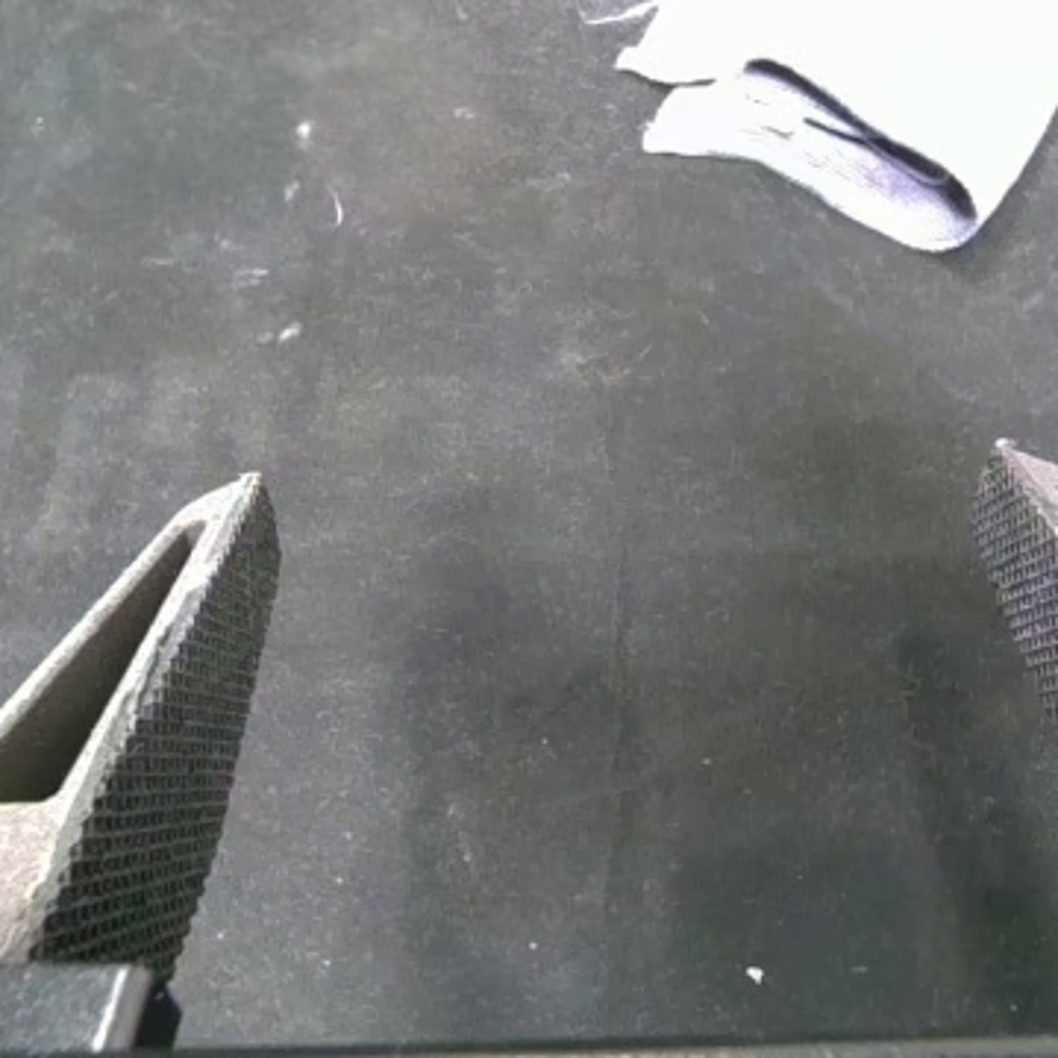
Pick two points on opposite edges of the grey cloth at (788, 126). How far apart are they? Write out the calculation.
True size ≈ 10.1 cm
Endpoints: (648, 126), (1047, 126)
Size in the image = 1047 - 648 = 399 px
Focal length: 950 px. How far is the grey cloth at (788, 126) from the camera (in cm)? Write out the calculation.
Distance from the camera = focal length * true size / size in the image = 950 * 10.1 / 399 = 24.0 cm
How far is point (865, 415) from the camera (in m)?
0.216
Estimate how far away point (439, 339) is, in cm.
22.2
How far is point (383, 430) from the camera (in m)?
0.211
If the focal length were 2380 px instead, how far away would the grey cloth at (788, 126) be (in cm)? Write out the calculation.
Distance from the camera = focal length * true size / size in the image = 2380 * 10.1 / 399 = 60.2 cm
